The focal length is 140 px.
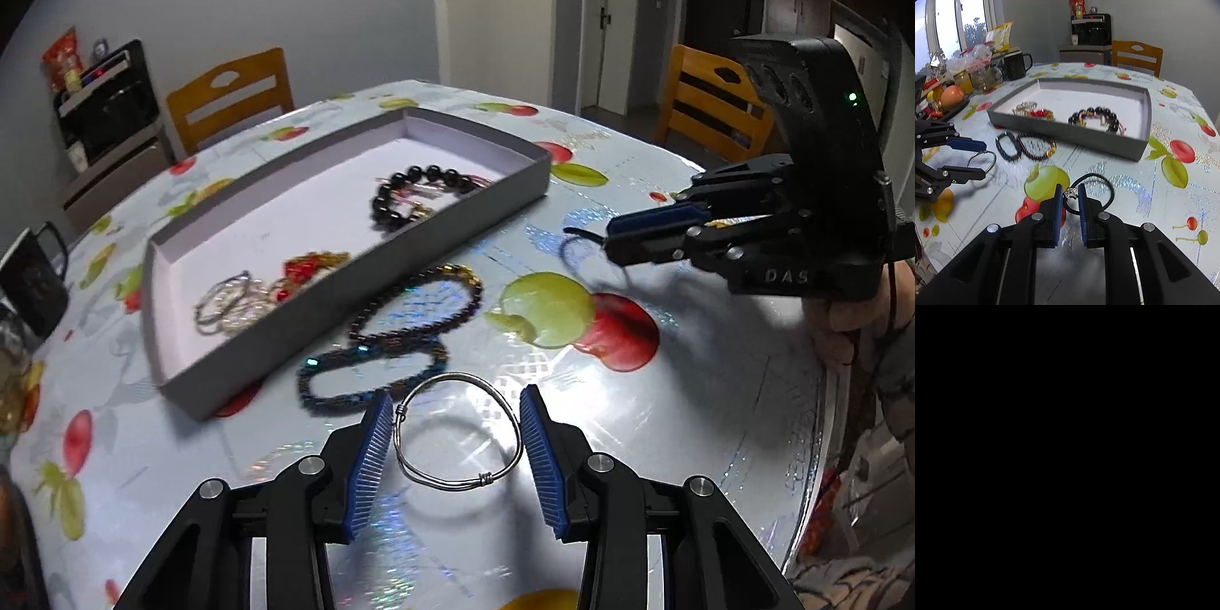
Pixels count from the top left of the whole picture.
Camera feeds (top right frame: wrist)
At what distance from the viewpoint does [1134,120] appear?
9.26 inches

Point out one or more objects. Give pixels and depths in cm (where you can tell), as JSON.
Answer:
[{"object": "black mug", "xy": [1016, 63], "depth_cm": 46.8}, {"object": "black cord bracelet", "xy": [1103, 185]}, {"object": "fruit-print cloth", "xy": [1176, 168], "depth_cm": 15.7}]

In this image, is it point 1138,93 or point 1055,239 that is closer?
point 1055,239

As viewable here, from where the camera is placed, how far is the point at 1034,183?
0.166 m

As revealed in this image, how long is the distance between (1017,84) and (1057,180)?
450mm

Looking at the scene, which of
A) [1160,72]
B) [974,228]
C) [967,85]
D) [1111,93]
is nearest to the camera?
[974,228]

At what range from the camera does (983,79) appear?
0.462 metres

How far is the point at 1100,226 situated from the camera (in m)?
0.072

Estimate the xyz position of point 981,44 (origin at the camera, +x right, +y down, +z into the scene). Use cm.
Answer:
(-44.1, -55.3, 47.9)

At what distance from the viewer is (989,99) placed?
0.404 metres

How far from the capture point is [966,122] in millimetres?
309

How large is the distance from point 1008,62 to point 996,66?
66 mm

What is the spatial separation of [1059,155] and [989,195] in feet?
0.353

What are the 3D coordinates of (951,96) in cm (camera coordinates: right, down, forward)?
(-38.2, -18.4, 33.3)

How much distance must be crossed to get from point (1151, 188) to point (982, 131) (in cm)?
30.9

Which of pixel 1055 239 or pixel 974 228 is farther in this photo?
pixel 974 228

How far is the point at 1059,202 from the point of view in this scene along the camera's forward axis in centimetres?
9.6

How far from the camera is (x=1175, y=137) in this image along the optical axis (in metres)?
0.203
